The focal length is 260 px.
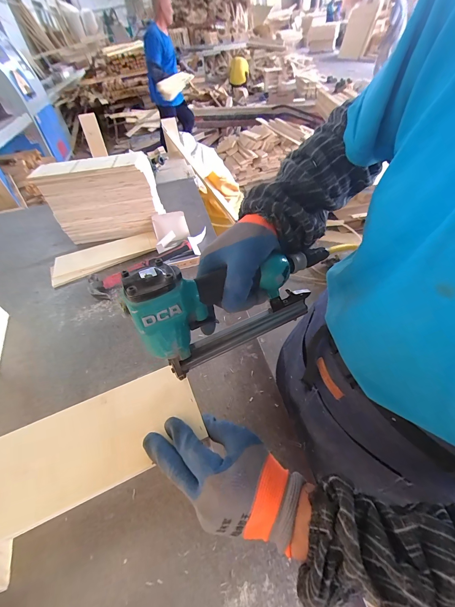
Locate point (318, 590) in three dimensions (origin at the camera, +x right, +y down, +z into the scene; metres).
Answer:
(0.077, 0.242, 0.222)

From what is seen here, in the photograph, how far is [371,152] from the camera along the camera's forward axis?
325 mm

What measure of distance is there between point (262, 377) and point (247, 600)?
1.081ft

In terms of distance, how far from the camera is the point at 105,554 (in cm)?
39.4

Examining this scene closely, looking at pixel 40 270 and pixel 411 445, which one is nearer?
pixel 411 445

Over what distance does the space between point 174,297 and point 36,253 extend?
104.4 cm

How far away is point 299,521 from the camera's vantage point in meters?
0.251

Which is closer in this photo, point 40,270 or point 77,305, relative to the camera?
point 77,305

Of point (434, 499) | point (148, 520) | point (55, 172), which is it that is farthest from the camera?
point (55, 172)

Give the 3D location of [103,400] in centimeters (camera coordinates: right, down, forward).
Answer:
(-16.8, 13.1, 35.5)

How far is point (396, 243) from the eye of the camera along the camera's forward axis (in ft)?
0.803

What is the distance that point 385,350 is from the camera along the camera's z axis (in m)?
0.260

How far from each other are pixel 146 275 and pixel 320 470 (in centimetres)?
49.3

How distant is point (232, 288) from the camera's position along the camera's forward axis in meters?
0.283

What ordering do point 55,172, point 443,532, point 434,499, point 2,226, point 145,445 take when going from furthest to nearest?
1. point 2,226
2. point 55,172
3. point 434,499
4. point 145,445
5. point 443,532

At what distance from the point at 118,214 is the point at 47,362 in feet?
1.808

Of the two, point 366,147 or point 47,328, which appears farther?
point 47,328

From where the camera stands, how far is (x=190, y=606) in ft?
1.147

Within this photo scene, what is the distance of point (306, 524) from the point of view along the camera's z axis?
249 mm

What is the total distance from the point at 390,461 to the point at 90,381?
0.581 metres

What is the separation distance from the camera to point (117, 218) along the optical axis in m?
0.948

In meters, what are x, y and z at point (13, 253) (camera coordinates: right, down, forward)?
(-0.833, -0.196, 1.020)

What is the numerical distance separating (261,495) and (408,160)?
34.3 centimetres
